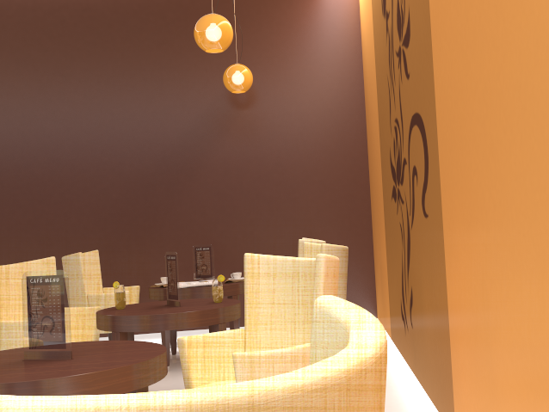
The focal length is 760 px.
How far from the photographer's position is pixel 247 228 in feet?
26.8

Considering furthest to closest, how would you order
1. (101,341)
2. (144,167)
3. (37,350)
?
(144,167) > (101,341) > (37,350)

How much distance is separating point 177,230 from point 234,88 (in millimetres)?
1654

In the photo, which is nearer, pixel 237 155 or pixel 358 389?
pixel 358 389

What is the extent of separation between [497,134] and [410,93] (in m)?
2.08

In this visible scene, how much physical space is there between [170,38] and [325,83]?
1.72m

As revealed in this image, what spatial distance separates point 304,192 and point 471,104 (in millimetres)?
5463

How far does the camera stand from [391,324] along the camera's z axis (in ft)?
21.2

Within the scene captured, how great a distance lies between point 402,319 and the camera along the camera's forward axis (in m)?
5.59

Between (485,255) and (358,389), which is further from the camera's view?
(485,255)

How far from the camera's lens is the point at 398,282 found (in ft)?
18.7

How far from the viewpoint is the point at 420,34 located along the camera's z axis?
3.90 meters

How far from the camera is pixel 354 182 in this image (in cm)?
815

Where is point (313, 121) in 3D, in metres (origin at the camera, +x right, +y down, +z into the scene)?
(0.42, -0.91, 8.20)

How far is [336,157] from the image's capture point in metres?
8.18

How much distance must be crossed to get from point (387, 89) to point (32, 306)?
11.4ft

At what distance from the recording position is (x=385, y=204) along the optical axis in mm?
6474

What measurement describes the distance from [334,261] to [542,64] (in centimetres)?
135

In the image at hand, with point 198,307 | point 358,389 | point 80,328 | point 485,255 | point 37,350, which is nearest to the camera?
point 358,389

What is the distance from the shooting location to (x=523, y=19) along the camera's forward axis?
2013 millimetres

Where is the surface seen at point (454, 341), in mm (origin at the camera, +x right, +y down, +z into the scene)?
(810, 608, 3387)

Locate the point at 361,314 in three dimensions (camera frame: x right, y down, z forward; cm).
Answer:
(12, 15, 107)

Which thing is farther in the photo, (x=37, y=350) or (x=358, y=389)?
(x=37, y=350)
